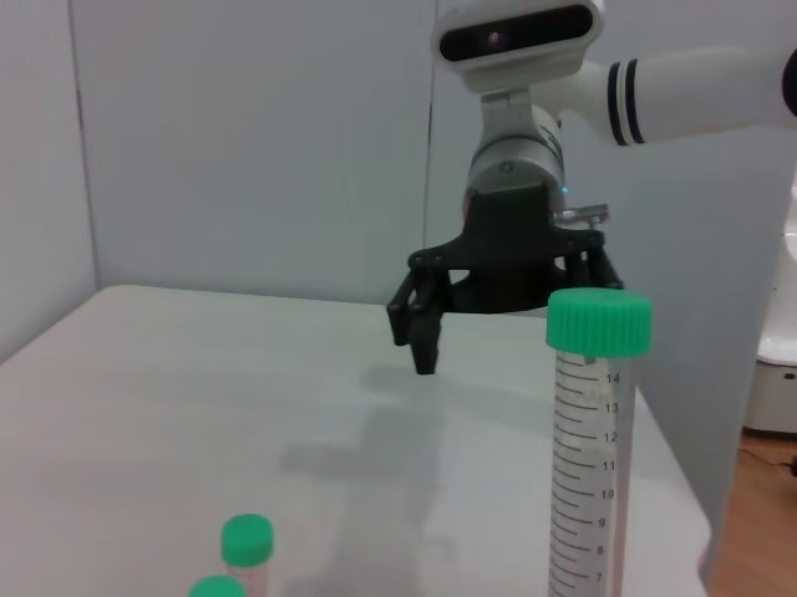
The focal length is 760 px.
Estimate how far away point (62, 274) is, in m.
0.824
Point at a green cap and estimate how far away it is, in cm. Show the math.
Location: (247, 534)
Edge pixels: (247, 514), (247, 566)
Apparent size = 566 - 514 = 52 px
True size ≈ 2.2 cm
Distance = focal length · true size / apparent size = 760 · 2.2 / 52 = 32.2 cm
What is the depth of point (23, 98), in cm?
72.3
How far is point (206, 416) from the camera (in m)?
0.636
